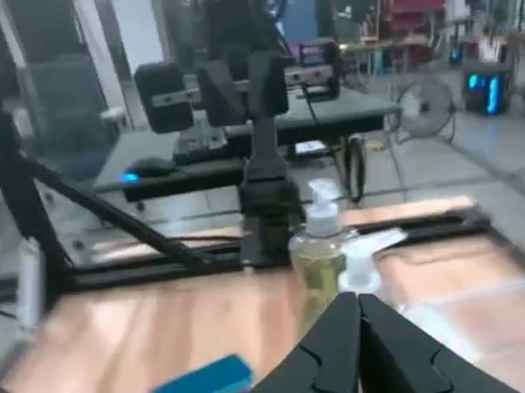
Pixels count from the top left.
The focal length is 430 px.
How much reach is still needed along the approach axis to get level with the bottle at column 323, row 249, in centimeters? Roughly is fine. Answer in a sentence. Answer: The bottle at column 323, row 249 lies ahead of the gripper tips, along the gripper axis, by 23 cm.
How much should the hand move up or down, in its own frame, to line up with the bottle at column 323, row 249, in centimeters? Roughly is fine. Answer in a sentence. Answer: The up/down offset of the bottle at column 323, row 249 from the tool axis, in the gripper frame, is 7 cm down.
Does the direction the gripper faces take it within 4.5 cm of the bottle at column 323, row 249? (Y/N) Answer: N
